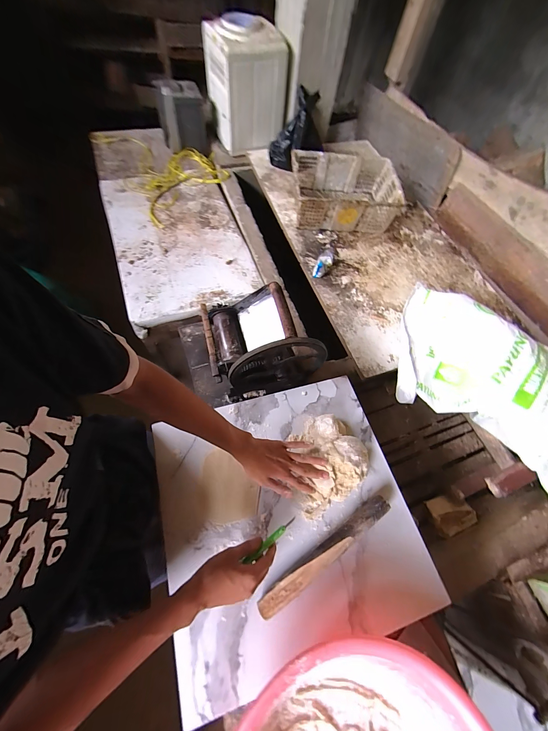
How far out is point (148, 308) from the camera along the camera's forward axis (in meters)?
1.024

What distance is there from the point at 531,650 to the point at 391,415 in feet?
2.122

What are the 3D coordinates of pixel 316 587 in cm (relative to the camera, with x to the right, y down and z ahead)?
(8.0, 41.6, 51.8)

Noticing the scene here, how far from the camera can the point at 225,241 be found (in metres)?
1.199

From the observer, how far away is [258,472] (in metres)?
0.520

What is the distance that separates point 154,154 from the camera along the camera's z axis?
1392mm

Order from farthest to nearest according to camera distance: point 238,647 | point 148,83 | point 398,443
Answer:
point 148,83
point 398,443
point 238,647

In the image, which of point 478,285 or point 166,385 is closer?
point 166,385

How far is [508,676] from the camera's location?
2.436ft

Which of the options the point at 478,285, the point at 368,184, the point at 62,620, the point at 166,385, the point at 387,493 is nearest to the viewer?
the point at 62,620

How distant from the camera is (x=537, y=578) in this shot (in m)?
0.664

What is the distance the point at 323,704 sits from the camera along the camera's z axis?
448 mm

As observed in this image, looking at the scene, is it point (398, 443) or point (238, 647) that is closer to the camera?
point (238, 647)

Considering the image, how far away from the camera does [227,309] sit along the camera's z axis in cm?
75.8

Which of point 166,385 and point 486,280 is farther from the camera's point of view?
point 486,280

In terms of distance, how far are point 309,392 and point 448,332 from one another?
1.823ft

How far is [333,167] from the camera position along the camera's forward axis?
4.192 ft

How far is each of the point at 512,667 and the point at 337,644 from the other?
751mm

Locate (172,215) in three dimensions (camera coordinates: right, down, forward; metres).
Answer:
(-0.455, -0.670, 1.235)

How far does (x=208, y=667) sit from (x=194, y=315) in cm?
93.2

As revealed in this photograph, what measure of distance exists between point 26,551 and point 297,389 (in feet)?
1.758

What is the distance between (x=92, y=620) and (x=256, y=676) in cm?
28.1

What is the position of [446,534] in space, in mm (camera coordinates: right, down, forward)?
(555, 544, 889)
